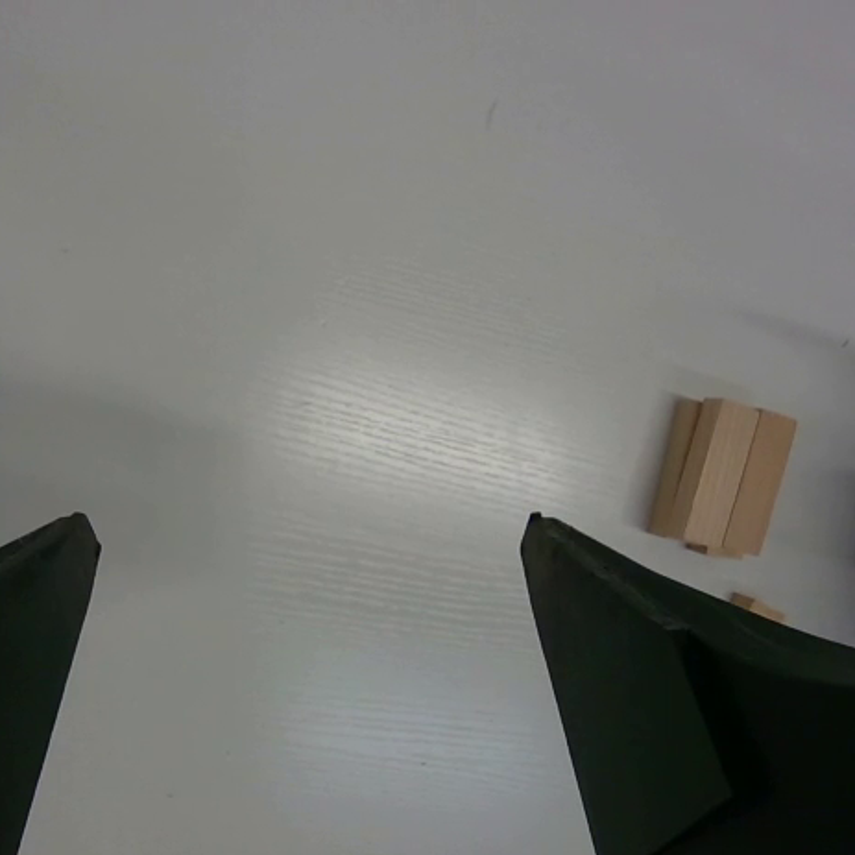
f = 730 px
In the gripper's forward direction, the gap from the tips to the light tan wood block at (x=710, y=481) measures one hundred thirty-nine millimetres.
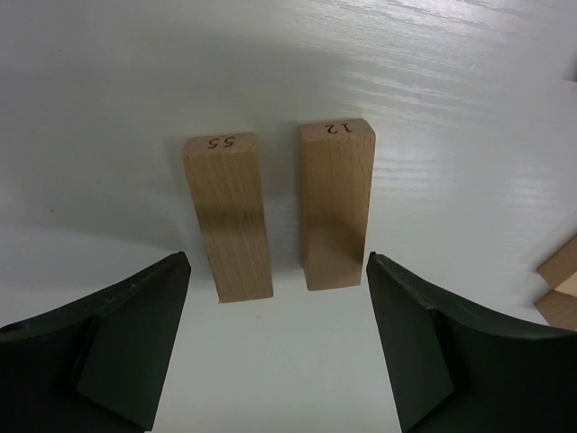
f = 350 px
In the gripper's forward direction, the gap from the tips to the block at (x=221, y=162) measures seven millimetres.
